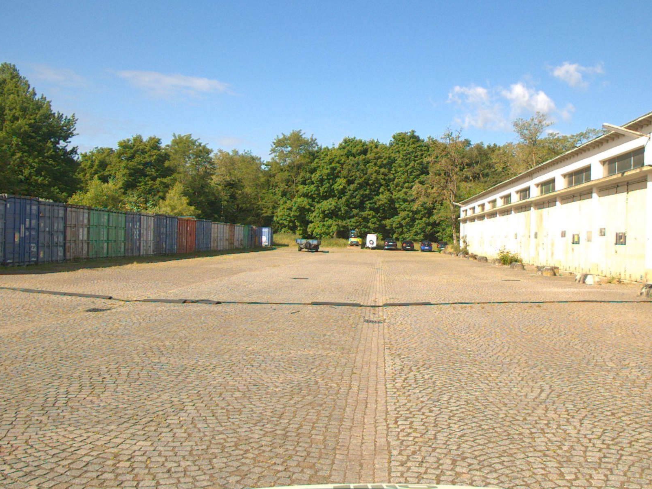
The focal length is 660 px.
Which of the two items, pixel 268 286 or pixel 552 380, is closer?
pixel 552 380

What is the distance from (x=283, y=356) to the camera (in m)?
8.74

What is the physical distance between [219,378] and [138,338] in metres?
3.14

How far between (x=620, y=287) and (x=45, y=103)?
203 feet

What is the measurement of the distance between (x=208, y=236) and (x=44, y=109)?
67.4ft

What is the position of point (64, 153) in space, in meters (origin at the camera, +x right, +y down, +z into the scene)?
(-26.24, -8.69, 67.05)

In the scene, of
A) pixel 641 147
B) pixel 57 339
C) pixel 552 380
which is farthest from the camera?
pixel 641 147

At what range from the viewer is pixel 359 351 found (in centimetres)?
944

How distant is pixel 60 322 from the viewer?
12.5 metres

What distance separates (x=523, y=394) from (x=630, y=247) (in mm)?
20666

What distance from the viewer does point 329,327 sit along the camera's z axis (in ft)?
39.0

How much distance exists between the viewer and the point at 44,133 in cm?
6238

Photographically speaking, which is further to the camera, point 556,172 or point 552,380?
point 556,172

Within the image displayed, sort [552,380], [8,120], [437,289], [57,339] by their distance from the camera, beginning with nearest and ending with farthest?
[552,380] → [57,339] → [437,289] → [8,120]

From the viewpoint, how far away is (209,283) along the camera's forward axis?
23.3 metres

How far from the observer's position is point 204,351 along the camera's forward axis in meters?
8.98

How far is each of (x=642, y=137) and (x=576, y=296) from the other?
29.9 feet

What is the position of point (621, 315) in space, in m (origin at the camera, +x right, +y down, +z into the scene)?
(6.06, 1.39, 13.29)

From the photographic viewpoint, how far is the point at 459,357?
8.91 metres

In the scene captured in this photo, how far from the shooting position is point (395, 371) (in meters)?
7.99

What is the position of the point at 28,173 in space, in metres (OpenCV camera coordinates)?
(-27.78, -6.34, 62.57)

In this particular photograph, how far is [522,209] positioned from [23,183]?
1998 inches

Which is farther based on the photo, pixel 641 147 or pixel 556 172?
pixel 556 172
